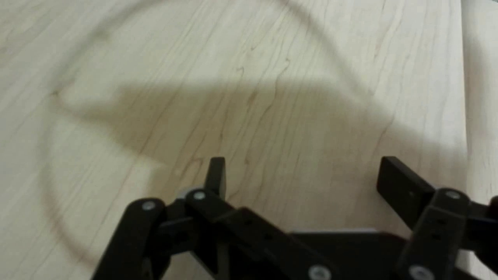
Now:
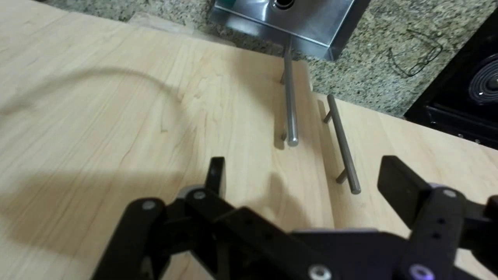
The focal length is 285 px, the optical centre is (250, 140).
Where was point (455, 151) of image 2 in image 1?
out of view
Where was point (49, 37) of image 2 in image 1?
out of view
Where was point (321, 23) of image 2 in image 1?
out of view
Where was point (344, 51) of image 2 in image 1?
out of view
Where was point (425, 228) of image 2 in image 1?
on the gripper
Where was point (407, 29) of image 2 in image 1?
out of view
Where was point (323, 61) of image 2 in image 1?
out of view
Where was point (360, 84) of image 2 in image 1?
out of view
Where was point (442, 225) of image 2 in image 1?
on the gripper
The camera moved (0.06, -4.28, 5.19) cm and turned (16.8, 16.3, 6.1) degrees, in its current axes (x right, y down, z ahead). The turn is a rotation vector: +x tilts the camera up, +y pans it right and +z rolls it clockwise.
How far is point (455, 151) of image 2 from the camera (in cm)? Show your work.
Match in image 1: out of view, so can't triangulate
Depth ≈ 53.8 cm
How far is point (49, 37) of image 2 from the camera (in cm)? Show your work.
Match in image 1: out of view, so can't triangulate
Depth ≈ 39.9 cm
